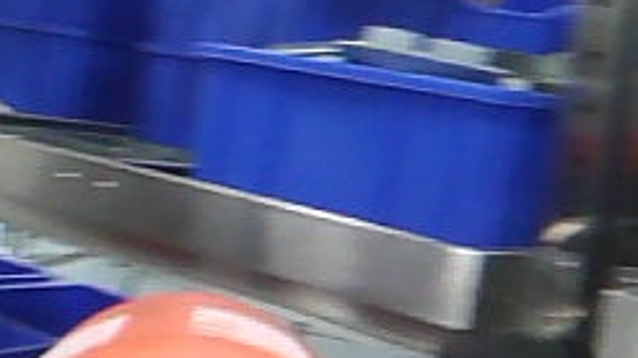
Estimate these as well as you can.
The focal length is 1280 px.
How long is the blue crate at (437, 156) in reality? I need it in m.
It's about 0.380 metres long.

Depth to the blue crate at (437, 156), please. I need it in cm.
The blue crate at (437, 156) sits about 124.7 centimetres away.

